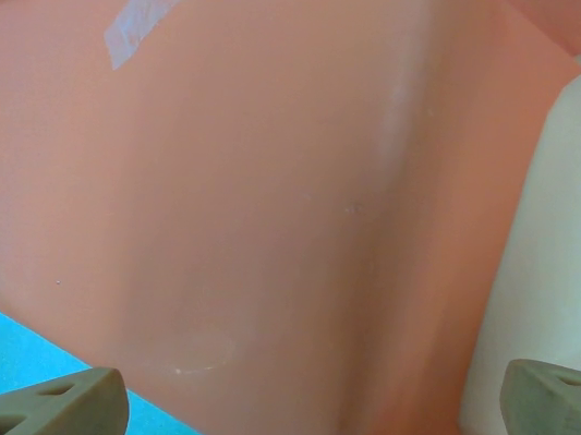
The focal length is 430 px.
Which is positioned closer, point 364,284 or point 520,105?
point 364,284

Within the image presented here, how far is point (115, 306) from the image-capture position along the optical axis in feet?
0.514

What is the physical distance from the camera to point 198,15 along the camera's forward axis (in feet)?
0.446

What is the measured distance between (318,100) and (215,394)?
92 mm

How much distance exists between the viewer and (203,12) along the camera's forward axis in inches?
5.31

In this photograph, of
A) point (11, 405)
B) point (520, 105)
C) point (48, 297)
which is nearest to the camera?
point (11, 405)

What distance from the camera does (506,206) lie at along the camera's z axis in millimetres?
142

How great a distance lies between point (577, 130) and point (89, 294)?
18.6 cm

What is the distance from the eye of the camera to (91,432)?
3.23 inches

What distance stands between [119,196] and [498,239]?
5.34 inches

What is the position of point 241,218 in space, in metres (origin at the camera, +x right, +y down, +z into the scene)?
(-0.014, 0.000, 0.125)

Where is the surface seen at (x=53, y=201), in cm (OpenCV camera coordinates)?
(-9.8, -0.7, 17.9)

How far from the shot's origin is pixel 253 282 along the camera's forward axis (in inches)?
4.83

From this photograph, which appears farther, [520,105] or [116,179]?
[116,179]

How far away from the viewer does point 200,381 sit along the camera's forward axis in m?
0.133

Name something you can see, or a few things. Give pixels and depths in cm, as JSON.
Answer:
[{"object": "paper", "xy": [246, 218], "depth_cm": 12.4}]

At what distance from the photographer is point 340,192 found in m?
0.109
